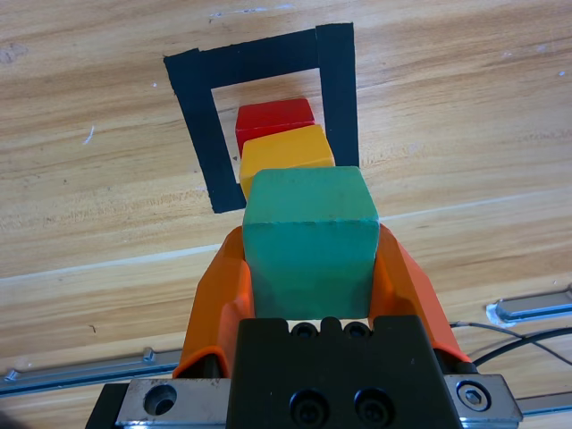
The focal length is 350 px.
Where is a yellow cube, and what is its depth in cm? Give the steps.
Pixel: (300, 147)
Edges: (239, 172), (326, 139)
Apparent size = √((326 − 239)² + (172 − 139)²) = 93 px
Real size ≈ 4.1 cm
Distance = focal length × real size / apparent size = 350 × 4.1 / 93 = 15.4 cm
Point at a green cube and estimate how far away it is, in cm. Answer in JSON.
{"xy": [310, 223], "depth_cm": 10.3}
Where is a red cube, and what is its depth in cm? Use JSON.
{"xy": [261, 120], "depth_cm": 18.0}
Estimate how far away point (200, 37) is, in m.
0.183
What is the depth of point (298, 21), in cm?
18.1
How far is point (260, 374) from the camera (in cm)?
6.7
